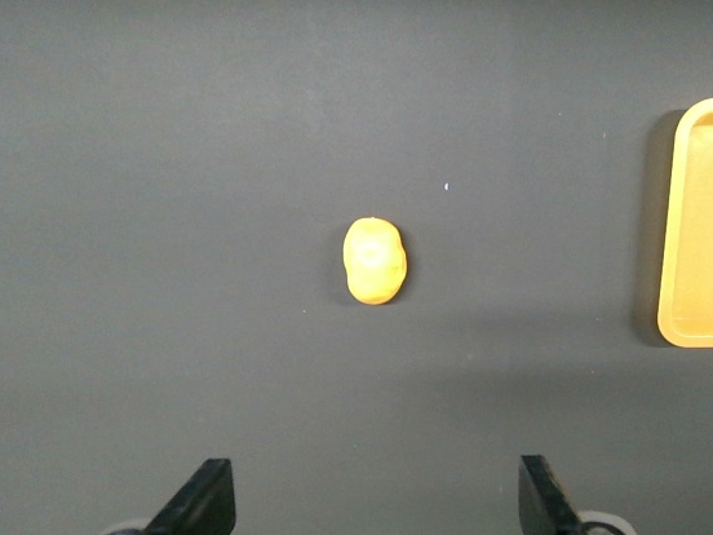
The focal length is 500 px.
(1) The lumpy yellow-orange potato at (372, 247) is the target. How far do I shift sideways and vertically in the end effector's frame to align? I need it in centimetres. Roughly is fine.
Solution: 3 centimetres left; 9 centimetres up.
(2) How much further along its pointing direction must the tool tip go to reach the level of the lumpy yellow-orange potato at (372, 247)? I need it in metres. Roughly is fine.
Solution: 0.37 metres.
